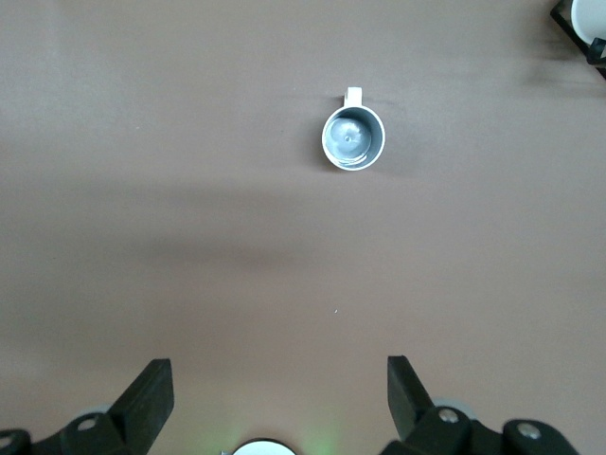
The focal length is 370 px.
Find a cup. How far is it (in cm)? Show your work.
Pixel: (354, 132)
Endpoints: (335, 165), (371, 110)
Span in pixels = sqrt((371 - 335)**2 + (165 - 110)**2) = 66 px
Real span ~ 9.6 cm
Distance = focal length * real span / span in pixels = 370 * 9.6 / 66 = 53.8 cm
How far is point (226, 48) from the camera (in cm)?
54.8
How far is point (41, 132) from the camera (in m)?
0.58
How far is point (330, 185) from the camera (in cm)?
58.7
